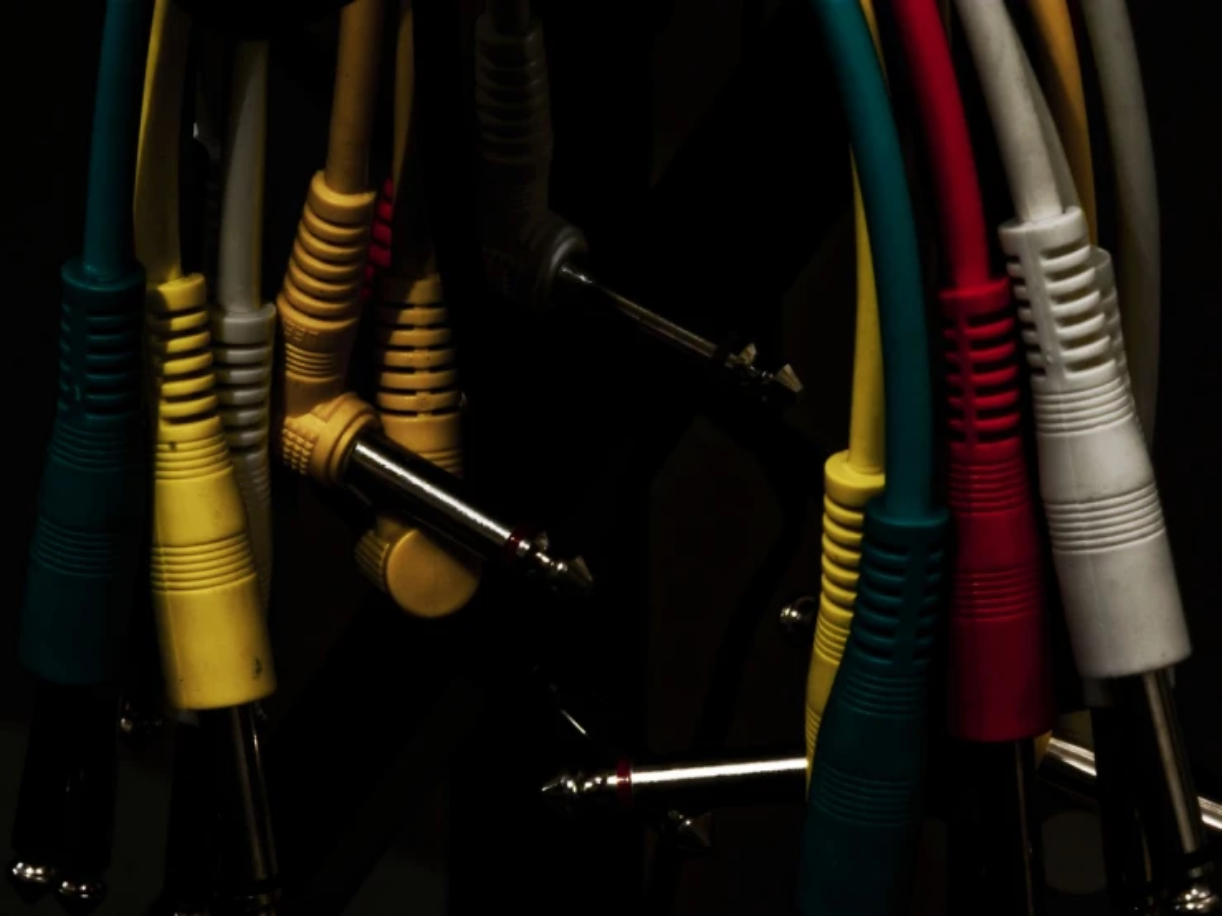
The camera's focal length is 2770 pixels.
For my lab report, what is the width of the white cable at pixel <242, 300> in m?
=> Approximately 0.007 meters.
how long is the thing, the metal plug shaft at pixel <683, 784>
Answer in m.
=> Approximately 0.033 meters.
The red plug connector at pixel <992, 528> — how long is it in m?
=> Approximately 0.049 meters.
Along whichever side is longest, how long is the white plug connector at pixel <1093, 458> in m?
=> Approximately 0.049 meters.
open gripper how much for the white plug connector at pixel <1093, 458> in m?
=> Approximately 0.011 meters.
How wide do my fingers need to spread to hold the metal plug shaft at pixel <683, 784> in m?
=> Approximately 0.006 meters.
